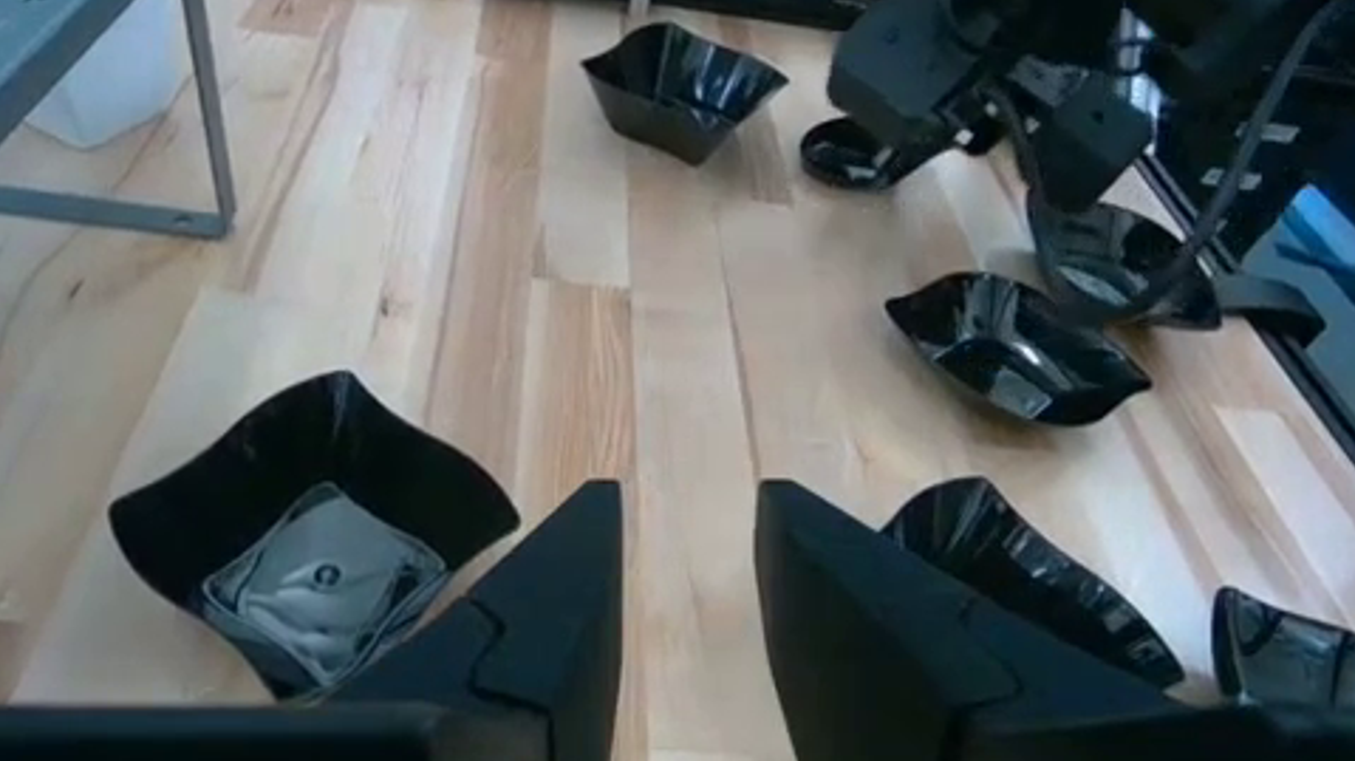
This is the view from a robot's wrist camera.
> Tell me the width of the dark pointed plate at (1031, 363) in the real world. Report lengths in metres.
Approximately 0.086 metres.
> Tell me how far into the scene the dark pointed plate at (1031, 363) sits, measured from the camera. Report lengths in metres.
The dark pointed plate at (1031, 363) sits about 0.371 metres away.
